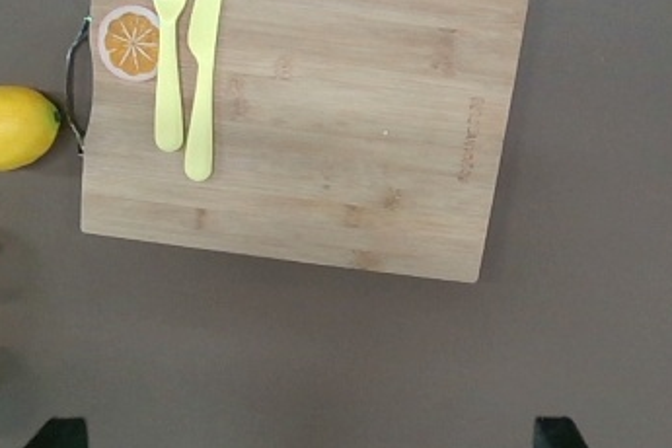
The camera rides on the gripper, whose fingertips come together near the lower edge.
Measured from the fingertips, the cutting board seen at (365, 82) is four hundred thirty-nine millimetres away.
